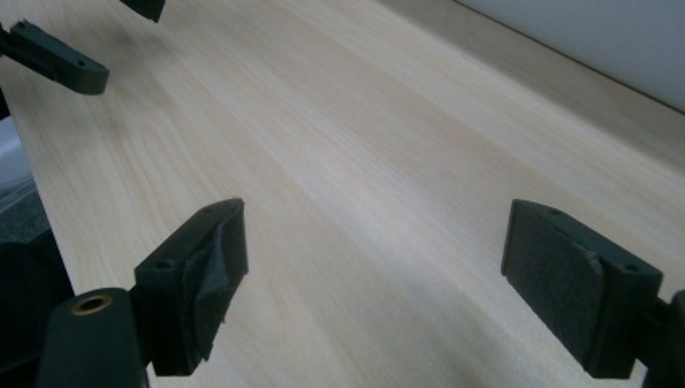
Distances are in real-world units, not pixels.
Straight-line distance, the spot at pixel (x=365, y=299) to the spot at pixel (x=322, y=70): 0.14 m.
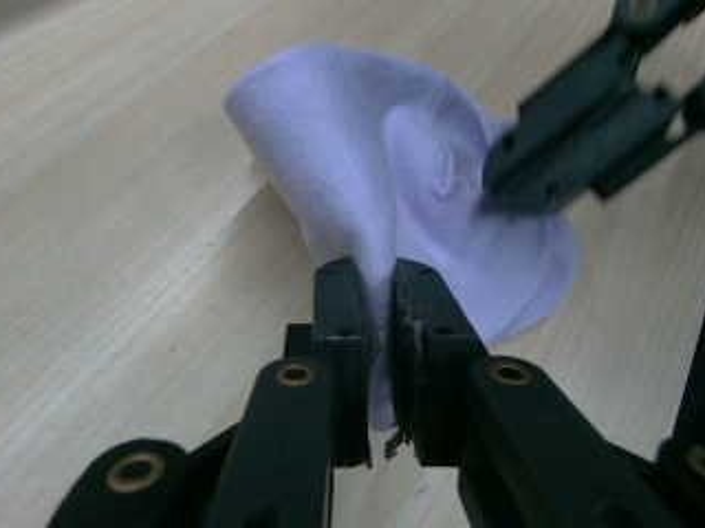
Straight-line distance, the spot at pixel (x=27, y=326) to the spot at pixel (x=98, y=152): 0.05 m.
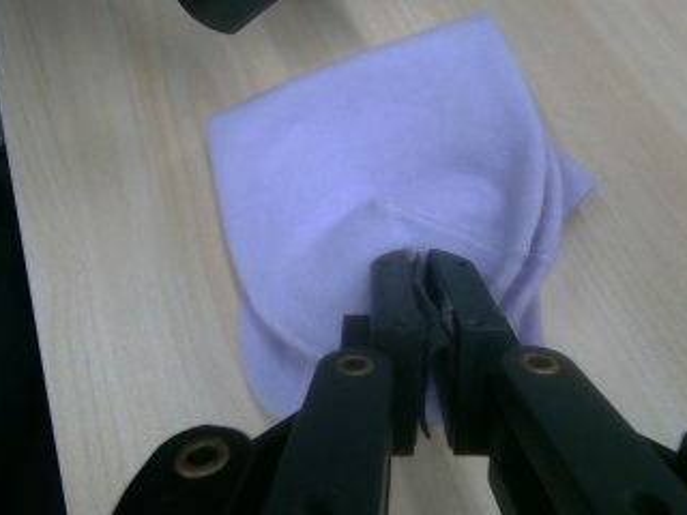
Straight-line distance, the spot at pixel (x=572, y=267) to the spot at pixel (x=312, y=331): 0.07 m.
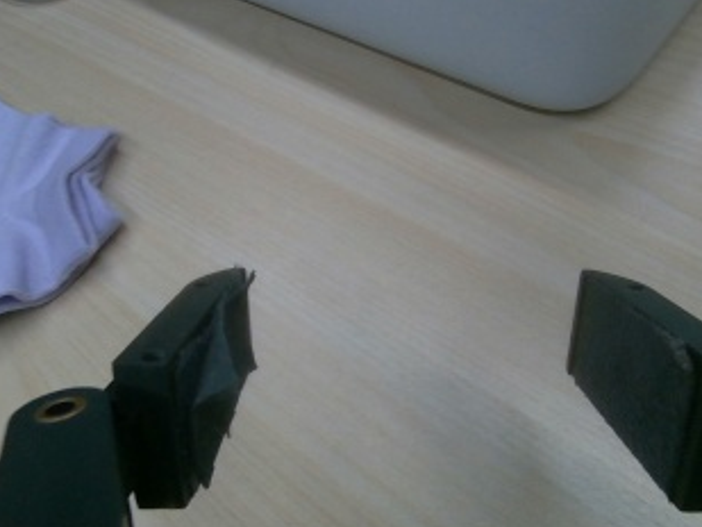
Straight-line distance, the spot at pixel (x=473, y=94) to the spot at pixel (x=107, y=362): 0.17 m.
